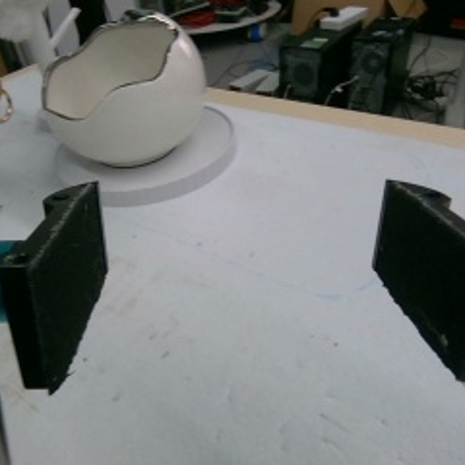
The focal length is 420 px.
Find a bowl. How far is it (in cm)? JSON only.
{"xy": [121, 95], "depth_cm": 28.8}
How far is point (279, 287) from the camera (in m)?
0.252
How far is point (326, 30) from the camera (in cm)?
157.1
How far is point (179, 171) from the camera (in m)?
0.340
